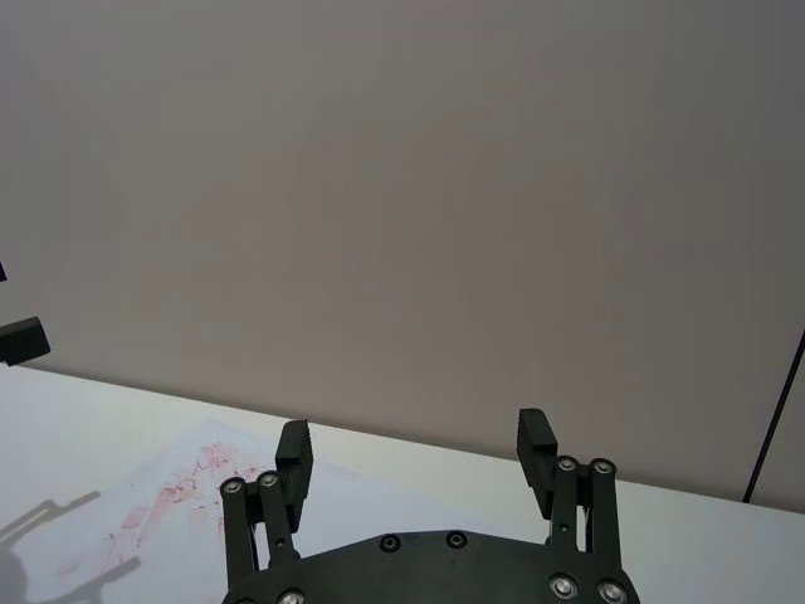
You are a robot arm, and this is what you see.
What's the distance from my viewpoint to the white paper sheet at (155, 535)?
0.363 meters
